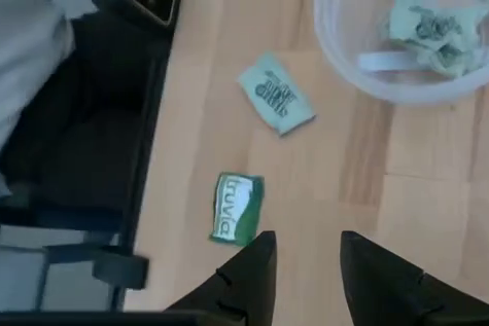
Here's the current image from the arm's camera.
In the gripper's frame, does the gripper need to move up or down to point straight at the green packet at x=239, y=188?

Move down.

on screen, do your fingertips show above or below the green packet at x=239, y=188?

In the picture, the fingertips are below the green packet at x=239, y=188.

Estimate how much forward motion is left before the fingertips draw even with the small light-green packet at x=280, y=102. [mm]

Looks like 141mm.

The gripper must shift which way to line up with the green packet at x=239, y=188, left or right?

Easy: left.

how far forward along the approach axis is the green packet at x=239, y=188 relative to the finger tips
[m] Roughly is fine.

It's 0.12m.

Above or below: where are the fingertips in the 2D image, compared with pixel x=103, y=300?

The fingertips appear above pixel x=103, y=300 in the 2D image.

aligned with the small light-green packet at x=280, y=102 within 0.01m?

No.

